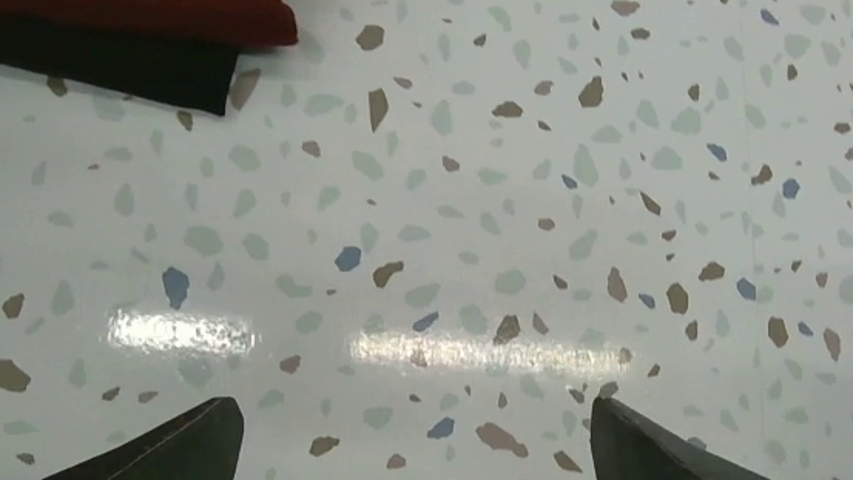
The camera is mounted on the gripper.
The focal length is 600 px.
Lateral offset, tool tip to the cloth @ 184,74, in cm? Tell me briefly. The lateral move that lines the hand up with the cloth @ 184,74 is 13 cm left.
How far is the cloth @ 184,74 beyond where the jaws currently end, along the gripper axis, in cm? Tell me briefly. The remaining forward travel before the fingers are even with the cloth @ 184,74 is 22 cm.
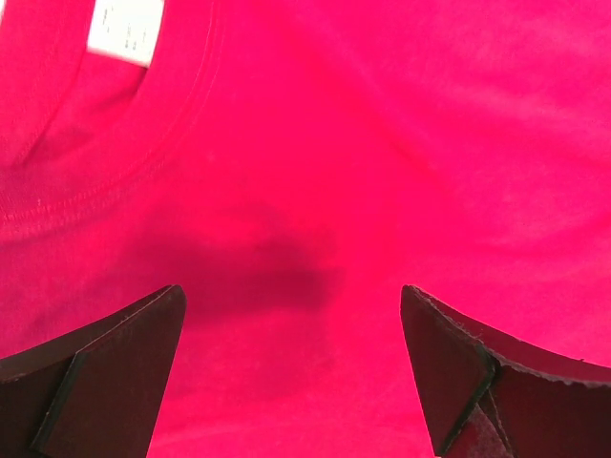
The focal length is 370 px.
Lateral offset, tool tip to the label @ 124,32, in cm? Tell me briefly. The lateral move that lines the hand up with the label @ 124,32 is 7 cm left.
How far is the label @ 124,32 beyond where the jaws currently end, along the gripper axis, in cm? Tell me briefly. The remaining forward travel before the fingers are even with the label @ 124,32 is 8 cm.
